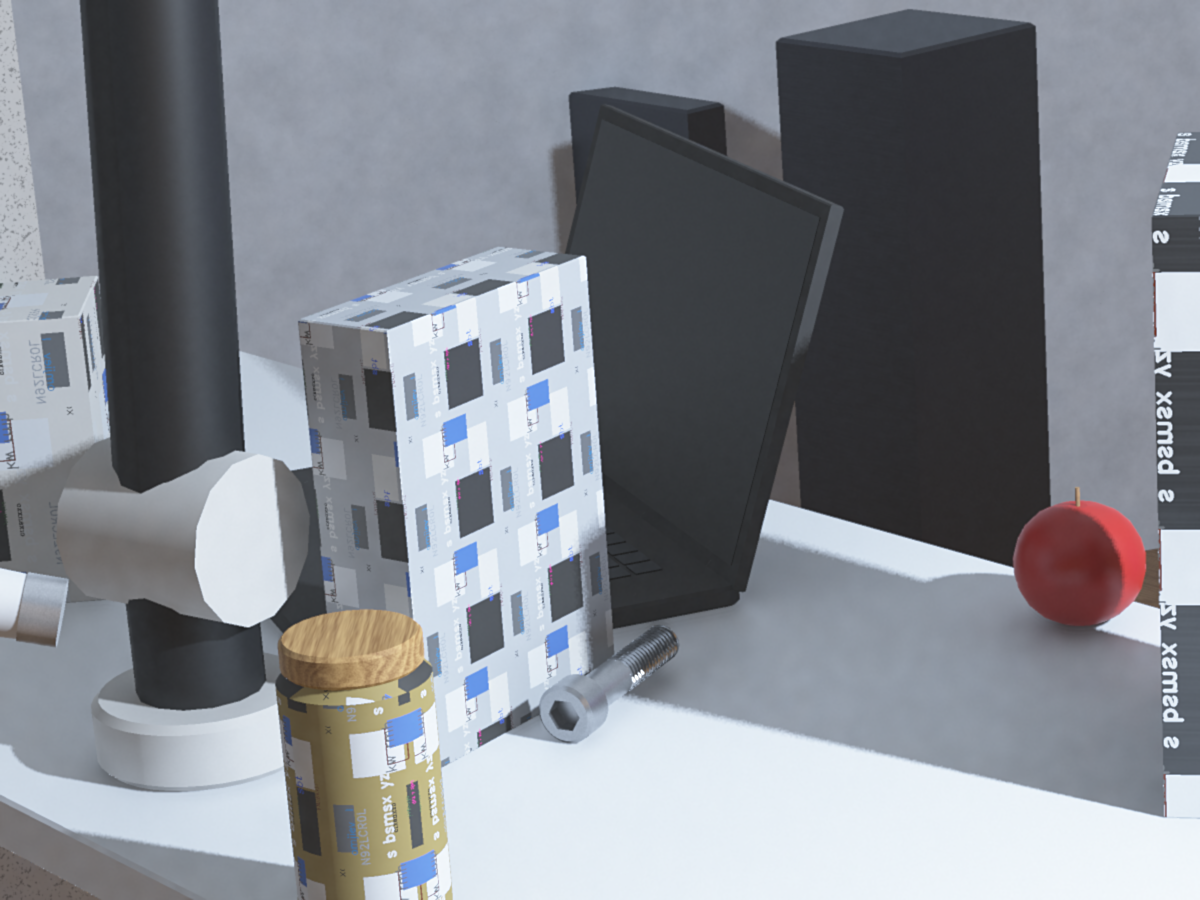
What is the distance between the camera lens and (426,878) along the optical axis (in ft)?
4.700

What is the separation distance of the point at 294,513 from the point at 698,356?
35.4cm

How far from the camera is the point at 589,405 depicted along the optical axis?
5.528 feet

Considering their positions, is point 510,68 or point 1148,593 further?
point 1148,593

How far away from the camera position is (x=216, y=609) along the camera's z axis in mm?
1591

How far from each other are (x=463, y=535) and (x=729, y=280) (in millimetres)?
332

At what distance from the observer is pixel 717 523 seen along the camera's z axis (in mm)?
1846

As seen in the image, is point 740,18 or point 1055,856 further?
point 740,18

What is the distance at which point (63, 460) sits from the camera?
187.9cm

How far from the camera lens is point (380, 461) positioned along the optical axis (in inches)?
62.03

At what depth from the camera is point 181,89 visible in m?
1.553

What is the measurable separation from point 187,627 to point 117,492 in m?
0.075

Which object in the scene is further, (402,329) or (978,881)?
(402,329)

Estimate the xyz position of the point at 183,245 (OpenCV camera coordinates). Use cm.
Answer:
(-19.9, -9.8, 156.9)

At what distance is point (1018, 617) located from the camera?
177.2 centimetres

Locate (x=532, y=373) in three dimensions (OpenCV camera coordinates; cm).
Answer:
(-3.4, -3.8, 164.3)

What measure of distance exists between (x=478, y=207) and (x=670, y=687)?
242.5cm
